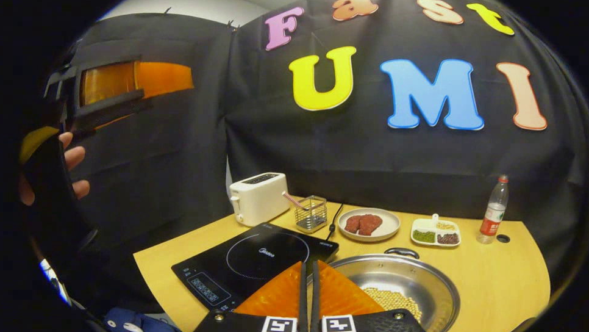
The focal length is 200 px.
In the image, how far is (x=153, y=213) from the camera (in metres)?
0.937

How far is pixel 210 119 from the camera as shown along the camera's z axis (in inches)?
43.91

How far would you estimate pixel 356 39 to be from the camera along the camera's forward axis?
2.120 feet

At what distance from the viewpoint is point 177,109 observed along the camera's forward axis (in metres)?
1.058

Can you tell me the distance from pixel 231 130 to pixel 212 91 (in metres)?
0.348

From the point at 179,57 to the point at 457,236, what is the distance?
178.7 centimetres

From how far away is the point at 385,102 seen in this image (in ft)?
2.073

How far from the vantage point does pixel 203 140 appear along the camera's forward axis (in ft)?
3.677

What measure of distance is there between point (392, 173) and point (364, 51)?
1.864 feet

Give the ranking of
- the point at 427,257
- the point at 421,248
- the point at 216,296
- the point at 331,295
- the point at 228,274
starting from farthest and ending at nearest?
the point at 421,248 > the point at 427,257 > the point at 228,274 > the point at 216,296 > the point at 331,295

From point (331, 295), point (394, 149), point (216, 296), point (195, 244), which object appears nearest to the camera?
point (331, 295)

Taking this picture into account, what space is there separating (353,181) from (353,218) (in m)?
0.199

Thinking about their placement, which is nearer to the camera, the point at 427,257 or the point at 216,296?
the point at 216,296

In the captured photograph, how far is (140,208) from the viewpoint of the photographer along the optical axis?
874 millimetres

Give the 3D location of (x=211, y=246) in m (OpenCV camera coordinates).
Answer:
(-0.243, 0.255, 0.484)

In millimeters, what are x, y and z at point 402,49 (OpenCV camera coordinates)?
(396, -522, 546)

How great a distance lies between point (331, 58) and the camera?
2.387ft

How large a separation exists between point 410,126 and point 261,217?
626mm

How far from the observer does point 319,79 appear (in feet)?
2.559

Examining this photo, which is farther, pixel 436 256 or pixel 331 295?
pixel 436 256

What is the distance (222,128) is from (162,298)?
1.039m

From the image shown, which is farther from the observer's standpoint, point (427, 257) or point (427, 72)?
point (427, 72)

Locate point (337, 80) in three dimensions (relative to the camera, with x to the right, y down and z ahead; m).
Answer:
(0.170, -0.402, 0.731)
